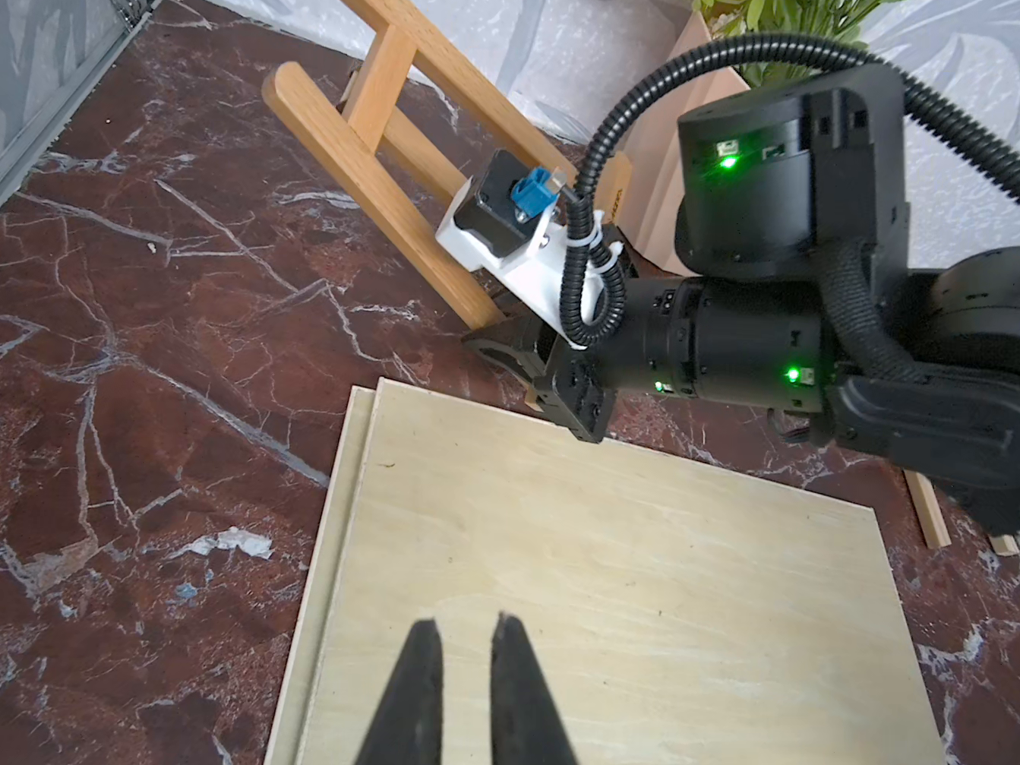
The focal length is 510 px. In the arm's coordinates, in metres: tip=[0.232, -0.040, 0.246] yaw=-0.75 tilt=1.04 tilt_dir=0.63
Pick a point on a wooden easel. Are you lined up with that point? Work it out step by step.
Wooden easel: at (345, 137)
Where the gripper would land if lowered vertically: (337, 670)
Offset right in the picture ≈ -0.039 m
Offset up in the picture ≈ 0.210 m
Picture right, in the arm's axes = (cos(yaw), sin(yaw)) = (cos(-0.75), sin(-0.75)) = (0.732, -0.682)
Picture up, in the arm's axes = (-sin(yaw), cos(yaw)) = (0.682, 0.732)
Move = offset right × picture right + offset up × picture up = -0.039 × (0.732, -0.682) + 0.210 × (0.682, 0.732) = (0.115, 0.180) m
Target = tip + move = (0.232, -0.040) + (0.115, 0.180) = (0.347, 0.140) m
Length of the move = √(0.115² + 0.180²) = 0.214 m
Lined up (within 0.02 m)? 0.214 ≥ 0.02, so no
